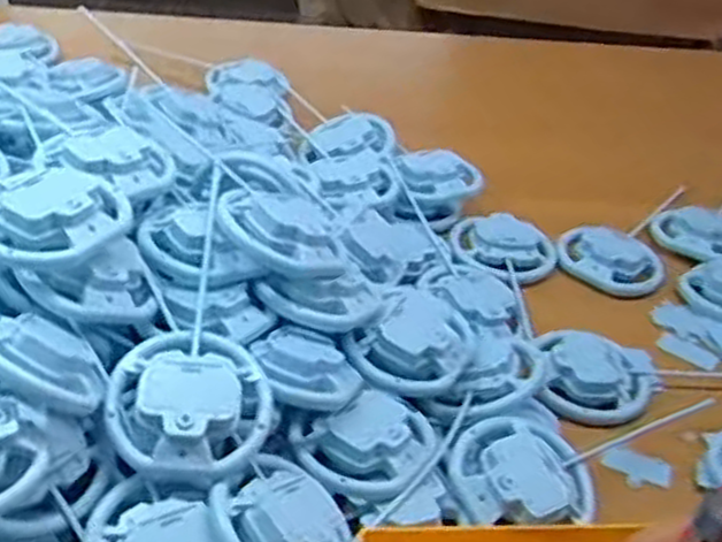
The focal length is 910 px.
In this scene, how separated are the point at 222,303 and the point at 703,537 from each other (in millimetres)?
381

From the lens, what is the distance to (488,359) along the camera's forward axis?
0.737 metres

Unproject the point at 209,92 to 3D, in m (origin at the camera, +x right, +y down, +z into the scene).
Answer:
(-0.191, -0.225, 1.142)

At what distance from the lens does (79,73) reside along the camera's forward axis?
0.979m

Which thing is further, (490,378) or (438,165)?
(438,165)

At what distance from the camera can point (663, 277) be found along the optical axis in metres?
0.971

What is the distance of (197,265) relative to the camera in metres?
0.649

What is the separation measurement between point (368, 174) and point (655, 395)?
1.140 feet

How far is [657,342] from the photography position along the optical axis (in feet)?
3.000

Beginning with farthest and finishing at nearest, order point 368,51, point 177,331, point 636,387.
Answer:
1. point 368,51
2. point 636,387
3. point 177,331

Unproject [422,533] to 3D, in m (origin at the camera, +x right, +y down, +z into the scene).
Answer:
(0.041, 0.174, 0.603)

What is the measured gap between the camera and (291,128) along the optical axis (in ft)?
3.484

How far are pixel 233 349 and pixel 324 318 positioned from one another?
94mm

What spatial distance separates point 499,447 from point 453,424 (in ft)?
0.220

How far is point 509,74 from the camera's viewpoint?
1.310 metres

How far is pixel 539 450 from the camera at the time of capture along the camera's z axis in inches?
26.57

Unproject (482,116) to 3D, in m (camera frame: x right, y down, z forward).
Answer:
(0.187, -0.238, 1.422)

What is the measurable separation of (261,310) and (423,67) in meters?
0.849

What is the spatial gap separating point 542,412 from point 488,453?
0.082m

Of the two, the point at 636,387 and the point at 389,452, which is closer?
the point at 389,452

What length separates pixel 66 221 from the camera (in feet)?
1.902

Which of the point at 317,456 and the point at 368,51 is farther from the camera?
the point at 368,51

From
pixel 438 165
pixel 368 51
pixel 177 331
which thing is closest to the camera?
pixel 177 331
